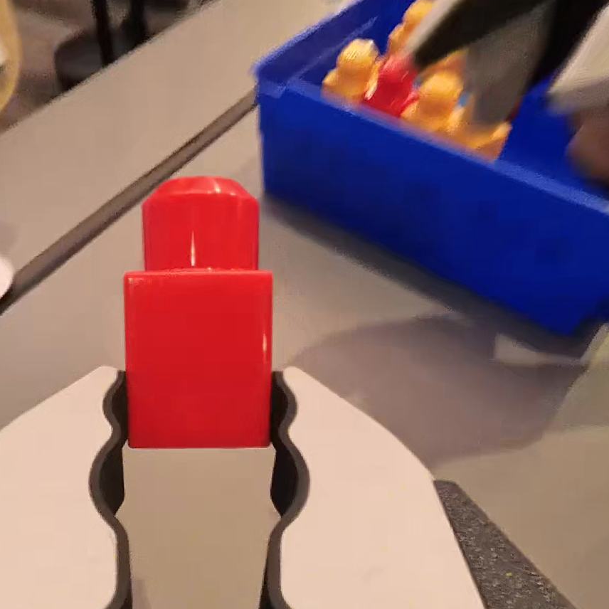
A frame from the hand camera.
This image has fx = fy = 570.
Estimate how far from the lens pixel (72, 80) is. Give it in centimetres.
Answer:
196.3 centimetres
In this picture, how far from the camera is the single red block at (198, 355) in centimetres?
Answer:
11.9 centimetres
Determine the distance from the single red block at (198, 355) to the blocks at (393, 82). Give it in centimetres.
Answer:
39.7 centimetres
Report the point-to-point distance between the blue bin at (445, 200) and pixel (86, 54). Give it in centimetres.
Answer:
200.2 centimetres
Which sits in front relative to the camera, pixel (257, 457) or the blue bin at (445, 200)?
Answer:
pixel (257, 457)
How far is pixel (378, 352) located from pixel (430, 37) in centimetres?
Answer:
24.2 centimetres
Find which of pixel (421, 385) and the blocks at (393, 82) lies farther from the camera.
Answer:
the blocks at (393, 82)
